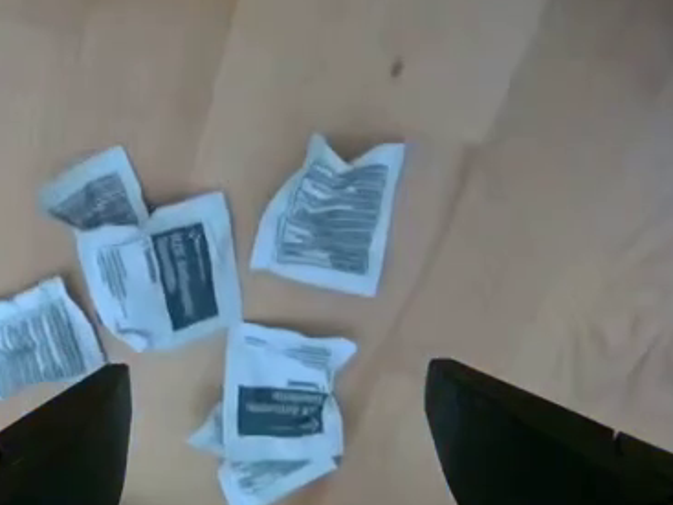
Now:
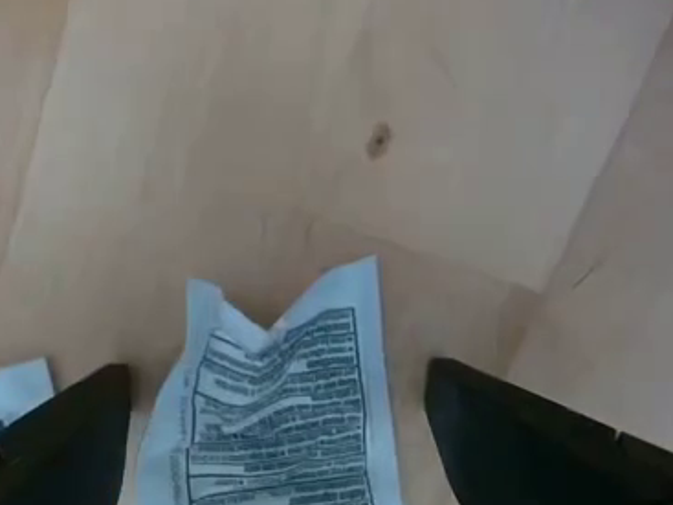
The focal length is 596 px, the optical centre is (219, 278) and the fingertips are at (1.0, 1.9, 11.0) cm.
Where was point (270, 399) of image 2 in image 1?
[334, 202]
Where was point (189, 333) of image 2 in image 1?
[307, 158]
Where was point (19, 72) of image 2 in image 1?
[209, 41]
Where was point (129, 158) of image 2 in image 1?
[268, 83]
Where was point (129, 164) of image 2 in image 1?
[268, 86]
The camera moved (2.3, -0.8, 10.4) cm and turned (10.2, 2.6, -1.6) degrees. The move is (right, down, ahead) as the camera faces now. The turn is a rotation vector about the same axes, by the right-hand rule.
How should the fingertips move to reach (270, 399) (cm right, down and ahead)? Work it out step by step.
Match in image 1: (334, 202)
Lens distortion: small
Corrected for the turn = (334, 202) rotated by (-10.2, -2.6, 1.6) degrees = (306, 312)
Shift in y = 312 - 399 = -87 px
Pixels from centre = 312 - 278 = 34 px
Depth = (focal length * move down - pixels from centre * move ahead) / shift = (596 * (-0.8) - 34 * 10.4) / (-87) = (-476.8 - 353.6) / (-87) = -830.4 / (-87) = 9.5 cm
Right of the camera = (x - centre x) * depth / focal length = (270 - 219) * 9.5 / 596 = 0.8 cm
Down from the camera = (y - centre y) * depth / focal length = (399 - 278) * 9.5 / 596 = 1.9 cm
From the fingertips = (right, down, depth) - fingertips = (0.8, 1.9, 9.5) - (1.0, 1.9, 11.0) = (-0.2, 0.0, -1.5) cm
Would closing now pinch that exact spot? yes
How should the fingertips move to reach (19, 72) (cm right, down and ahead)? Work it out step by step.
Match in image 1: (209, 41)
Lens distortion: small
Corrected for the turn = (209, 41) rotated by (-10.2, -2.6, 1.6) degrees = (188, 156)
Shift in x = 188 - 19 = 169 px
Pixels from centre = 188 - 219 = -31 px
Depth = (focal length * move right - pixels from centre * move ahead) / shift = (596 * 2.3 - (-31) * 10.4) / 169 = (1370.8 - (-322.4)) / 169 = 1693.2 / 169 = 10.0 cm
Right of the camera = (x - centre x) * depth / focal length = (19 - 219) * 10.0 / 596 = -3.4 cm
Down from the camera = (y - centre y) * depth / focal length = (72 - 278) * 10.0 / 596 = -3.5 cm
From the fingertips = (right, down, depth) - fingertips = (-3.4, -3.5, 10.0) - (1.0, 1.9, 11.0) = (-4.4, -5.4, -1.0) cm
Would closing now pinch that exact spot? no
